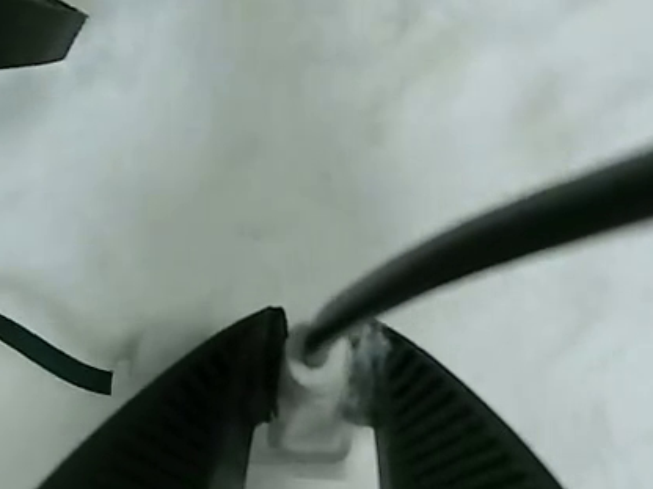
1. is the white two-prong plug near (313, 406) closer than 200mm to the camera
Yes.
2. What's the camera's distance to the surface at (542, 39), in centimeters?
Roughly 15.4cm from the viewpoint.
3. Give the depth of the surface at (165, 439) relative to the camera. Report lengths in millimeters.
Close to 100mm.
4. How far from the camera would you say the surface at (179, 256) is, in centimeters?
The depth is 16.7cm.
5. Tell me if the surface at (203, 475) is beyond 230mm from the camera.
No.
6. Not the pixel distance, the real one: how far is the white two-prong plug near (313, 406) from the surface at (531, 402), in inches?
About 2.0in, straight-line.
